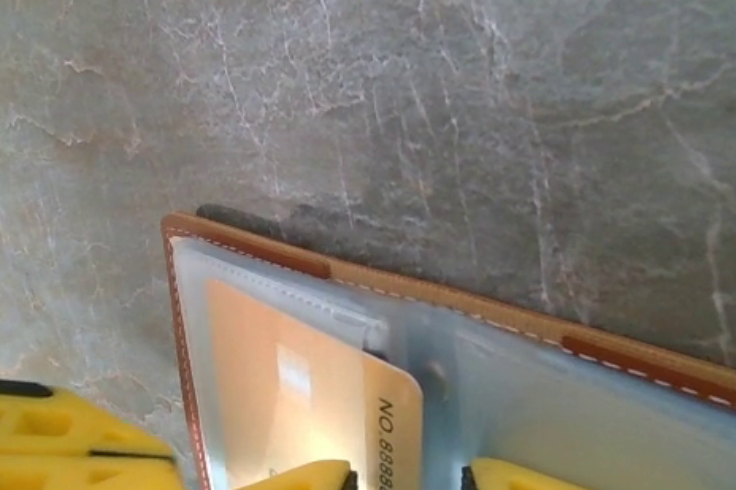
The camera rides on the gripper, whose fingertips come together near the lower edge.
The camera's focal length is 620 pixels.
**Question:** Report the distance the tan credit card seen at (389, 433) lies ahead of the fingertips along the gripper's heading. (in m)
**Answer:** 0.009

